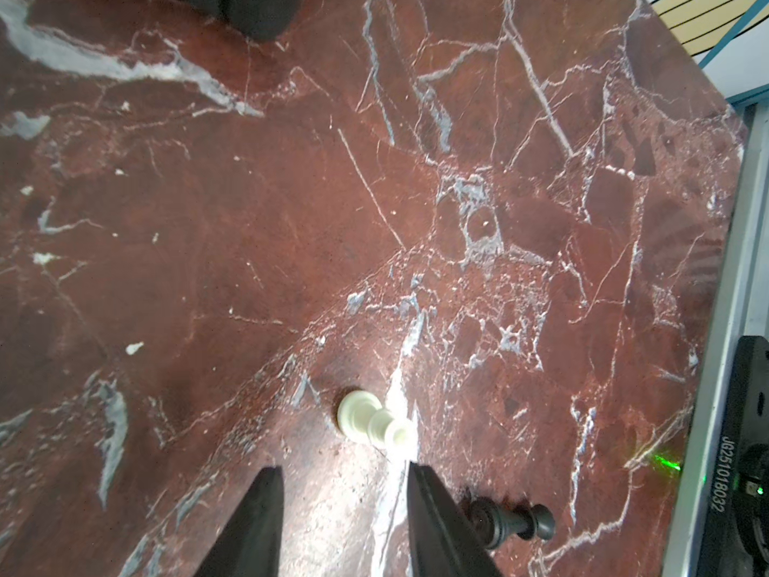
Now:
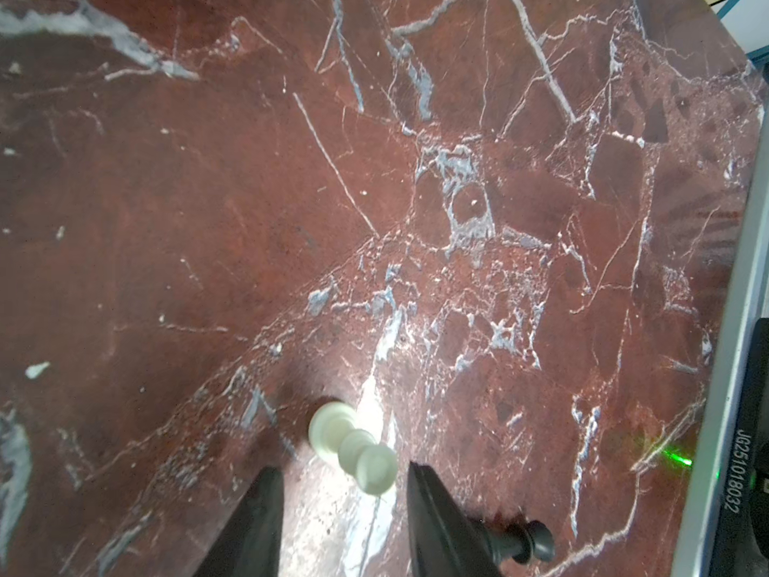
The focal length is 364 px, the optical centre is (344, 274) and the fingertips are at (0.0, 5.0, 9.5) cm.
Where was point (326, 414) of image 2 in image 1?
[353, 401]
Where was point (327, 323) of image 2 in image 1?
[363, 321]
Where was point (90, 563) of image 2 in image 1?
[169, 511]
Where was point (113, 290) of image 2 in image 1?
[194, 285]
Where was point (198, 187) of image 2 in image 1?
[261, 204]
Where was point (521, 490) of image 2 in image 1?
[525, 477]
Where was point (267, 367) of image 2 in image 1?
[313, 356]
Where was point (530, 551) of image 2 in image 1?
[534, 531]
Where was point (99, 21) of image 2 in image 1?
[189, 70]
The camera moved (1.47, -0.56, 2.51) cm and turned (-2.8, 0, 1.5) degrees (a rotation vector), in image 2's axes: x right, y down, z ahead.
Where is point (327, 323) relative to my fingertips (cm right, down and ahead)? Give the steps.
Same point in image 1: (363, 321)
Lens distortion: small
Corrected for the turn = (363, 321) rotated by (2.8, 0, -1.5) degrees = (364, 303)
Parallax in x = 364 - 327 = 37 px
Pixels from centre = 364 - 344 = 20 px
Depth = (focal length × move right - pixels from centre × move ahead) / parallax = (364 × 1.47 - 20 × 2.51) / 37 = (535.08 - 50.2) / 37 = 484.88 / 37 = 13.1 cm
Right of the camera ≈ -0.6 cm
Down from the camera ≈ 1.6 cm
Offset = (right, down, depth) - fingertips = (-0.6, 1.6, 13.1) - (0.0, 5.0, 9.5) = (-0.6, -3.4, 3.6) cm
Between the fingers? no
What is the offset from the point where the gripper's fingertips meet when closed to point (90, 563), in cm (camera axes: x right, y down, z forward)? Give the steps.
Same point in image 1: (169, 511)
Lens distortion: small
Corrected for the turn = (169, 511) rotated by (2.8, 0, -1.5) degrees = (180, 491)
Parallax in x = 180 - 90 = 90 px
Pixels from centre = 180 - 344 = -164 px
Depth = (focal length × move right - pixels from centre × move ahead) / parallax = (364 × 1.47 - (-164) × 2.51) / 90 = (535.08 - (-411.64)) / 90 = 946.72 / 90 = 10.5 cm
Right of the camera ≈ -7.4 cm
Down from the camera ≈ 7.8 cm
Offset = (right, down, depth) - fingertips = (-7.4, 7.8, 10.5) - (0.0, 5.0, 9.5) = (-7.4, 2.8, 1.0) cm
Between the fingers? no
